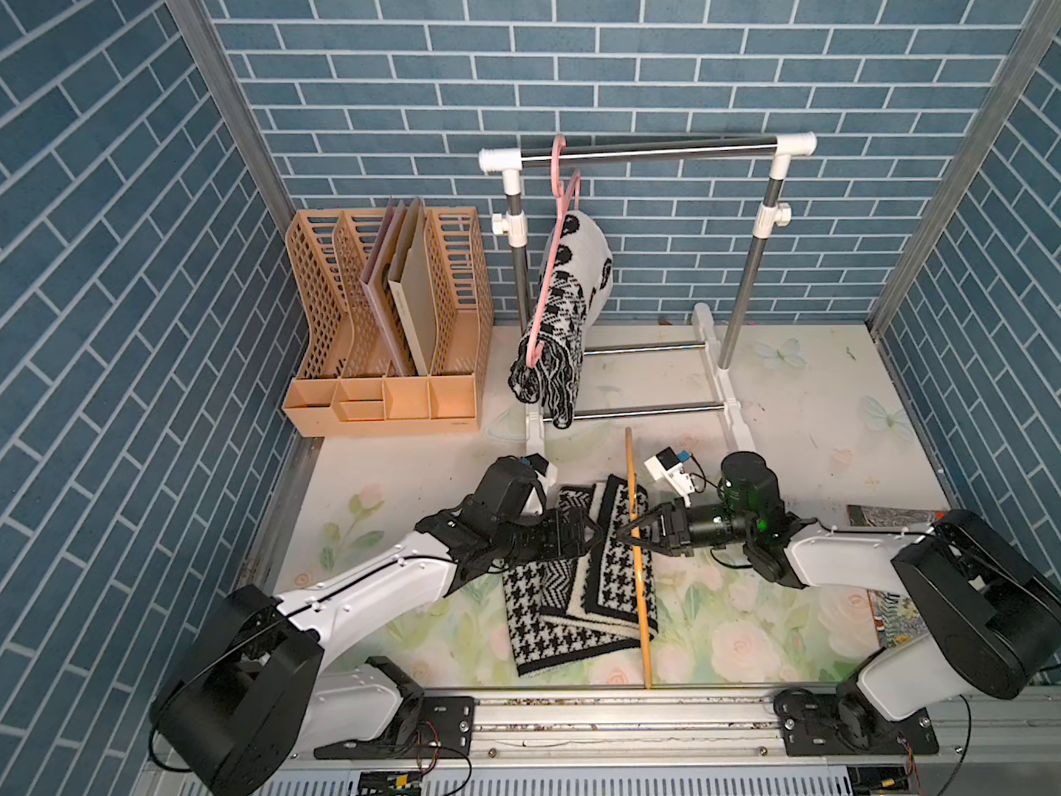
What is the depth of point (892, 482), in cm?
99.9
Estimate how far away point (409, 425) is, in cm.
101.9
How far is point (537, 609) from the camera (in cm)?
81.9
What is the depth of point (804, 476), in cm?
100.6
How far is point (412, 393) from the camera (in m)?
1.030
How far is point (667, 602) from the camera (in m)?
0.857
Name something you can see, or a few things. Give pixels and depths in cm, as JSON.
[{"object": "purple folder", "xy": [385, 304], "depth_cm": 91.9}, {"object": "aluminium base rail", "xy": [995, 763], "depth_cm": 74.4}, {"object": "beige folder", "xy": [412, 290], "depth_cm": 89.4}]
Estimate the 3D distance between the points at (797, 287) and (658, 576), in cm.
68.0
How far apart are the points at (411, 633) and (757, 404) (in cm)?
72.3
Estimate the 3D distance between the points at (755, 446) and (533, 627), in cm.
47.3
